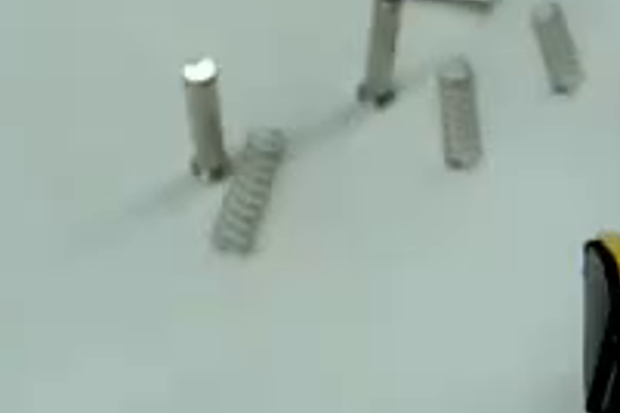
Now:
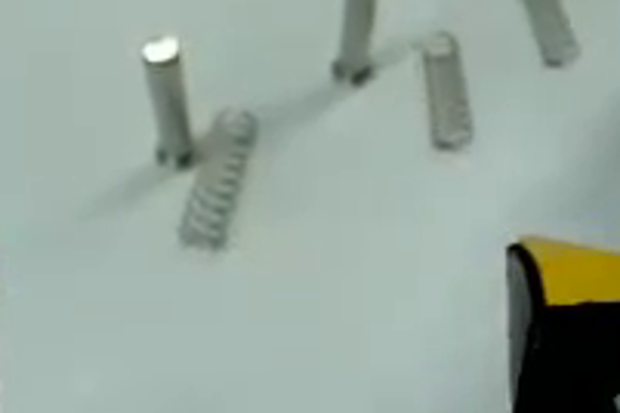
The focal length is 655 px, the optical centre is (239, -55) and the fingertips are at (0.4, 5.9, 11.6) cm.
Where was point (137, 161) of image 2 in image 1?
[172, 173]
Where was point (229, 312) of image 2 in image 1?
[256, 317]
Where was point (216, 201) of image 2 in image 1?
[246, 211]
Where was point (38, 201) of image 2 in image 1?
[72, 208]
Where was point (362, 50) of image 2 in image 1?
[385, 75]
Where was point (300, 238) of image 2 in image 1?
[323, 248]
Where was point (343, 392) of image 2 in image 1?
[359, 390]
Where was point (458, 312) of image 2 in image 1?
[471, 321]
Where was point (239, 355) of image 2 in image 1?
[262, 354]
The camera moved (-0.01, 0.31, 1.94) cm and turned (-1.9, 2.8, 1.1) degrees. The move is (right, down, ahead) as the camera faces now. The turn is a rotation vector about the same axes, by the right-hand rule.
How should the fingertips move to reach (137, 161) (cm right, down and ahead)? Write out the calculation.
In image 1: (172, 173)
Lens distortion: small
With the camera's turn undone = (172, 173) rotated by (1.9, -2.8, -1.1) degrees = (145, 152)
Disparity in y = 152 − 161 = -9 px, too small to triangulate
Depth by eye ≈ 23.5 cm
Right of the camera ≈ -3.9 cm
Down from the camera ≈ 8.2 cm
From the fingertips = (right, down, depth) − fingertips = (-3.9, 8.2, 23.5) − (0.4, 5.9, 11.6) = (-4.3, 2.3, 11.9) cm
If I closed now, would that point be between the fingertips? no
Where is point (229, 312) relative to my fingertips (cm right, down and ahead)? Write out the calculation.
In image 1: (256, 317)
Lens distortion: too large to triangulate
Depth by eye ≈ 18.5 cm
Right of the camera ≈ -0.3 cm
Down from the camera ≈ 11.7 cm
From the fingertips = (right, down, depth) − fingertips = (-0.3, 11.7, 18.5) − (0.4, 5.9, 11.6) = (-0.7, 5.8, 6.9) cm
If I closed now, would that point be between the fingertips? no
